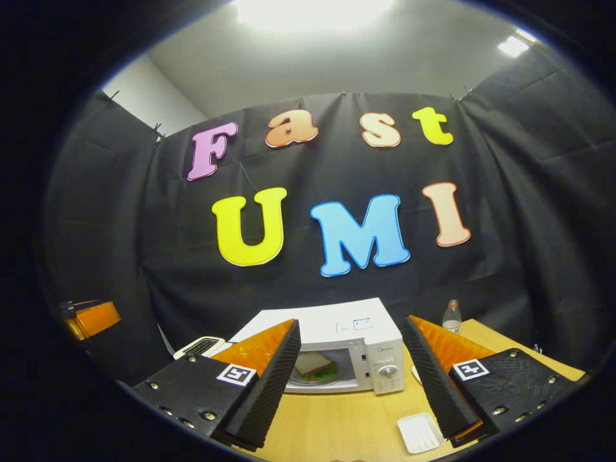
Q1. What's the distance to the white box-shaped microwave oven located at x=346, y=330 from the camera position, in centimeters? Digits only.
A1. 41.0

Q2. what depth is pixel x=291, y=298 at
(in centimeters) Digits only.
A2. 71.2

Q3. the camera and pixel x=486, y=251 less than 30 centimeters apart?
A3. No.

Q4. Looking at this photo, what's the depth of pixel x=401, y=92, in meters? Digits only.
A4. 0.793

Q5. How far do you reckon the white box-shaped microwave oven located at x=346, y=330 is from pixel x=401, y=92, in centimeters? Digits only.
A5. 126.8

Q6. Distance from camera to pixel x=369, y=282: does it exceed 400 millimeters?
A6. Yes.

